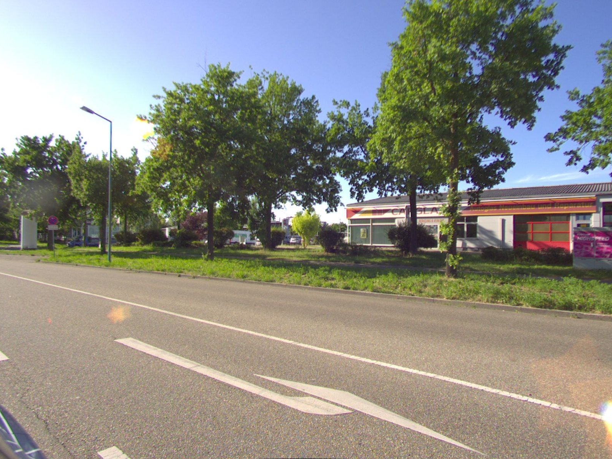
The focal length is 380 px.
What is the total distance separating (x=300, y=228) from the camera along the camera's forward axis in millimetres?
40189

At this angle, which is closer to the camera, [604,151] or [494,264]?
[604,151]

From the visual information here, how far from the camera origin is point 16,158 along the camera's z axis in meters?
30.4

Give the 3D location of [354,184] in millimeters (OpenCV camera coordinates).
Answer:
(3117, -2762, 24309)

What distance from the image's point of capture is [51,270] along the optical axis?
19.9 metres

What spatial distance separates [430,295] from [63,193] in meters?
40.3

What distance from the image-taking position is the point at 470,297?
9702mm

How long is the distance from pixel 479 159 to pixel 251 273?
39.4 ft

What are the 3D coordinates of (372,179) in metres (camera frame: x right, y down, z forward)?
(3.80, -2.78, 21.74)

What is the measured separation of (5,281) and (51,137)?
25185mm

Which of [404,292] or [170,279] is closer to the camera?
[404,292]

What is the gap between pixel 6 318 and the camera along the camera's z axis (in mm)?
7031

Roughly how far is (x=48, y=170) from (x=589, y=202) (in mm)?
43543

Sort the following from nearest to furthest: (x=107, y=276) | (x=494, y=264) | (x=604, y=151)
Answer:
(x=604, y=151)
(x=107, y=276)
(x=494, y=264)

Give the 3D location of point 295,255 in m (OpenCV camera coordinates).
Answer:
(-0.73, 1.76, 26.47)

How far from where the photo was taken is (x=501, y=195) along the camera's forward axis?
30177mm

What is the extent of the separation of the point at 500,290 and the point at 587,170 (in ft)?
30.8

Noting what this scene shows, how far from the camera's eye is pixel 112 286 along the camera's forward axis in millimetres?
12674

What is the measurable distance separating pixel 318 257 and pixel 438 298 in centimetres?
1504

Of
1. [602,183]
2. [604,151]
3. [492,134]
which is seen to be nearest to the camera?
[492,134]

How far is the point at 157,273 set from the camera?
17.7 m

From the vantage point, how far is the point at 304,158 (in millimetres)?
26411

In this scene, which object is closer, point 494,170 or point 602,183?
point 494,170
